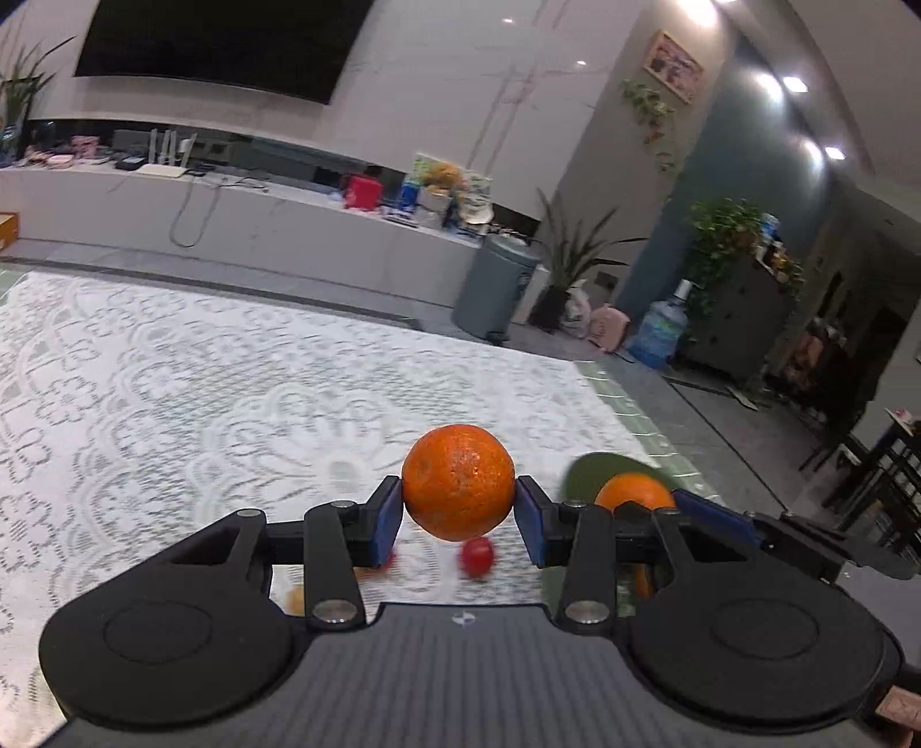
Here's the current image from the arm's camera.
1. The green bowl seen at (x=586, y=476) vs the larger orange seen at (x=459, y=473), which is nearer the lens? Use a full sentence.
Between the green bowl seen at (x=586, y=476) and the larger orange seen at (x=459, y=473), the one closer to the camera is the larger orange.
2. how wide the larger orange seen at (x=459, y=473) is? Use a full sentence.
The physical width of the larger orange seen at (x=459, y=473) comes out to 38mm.
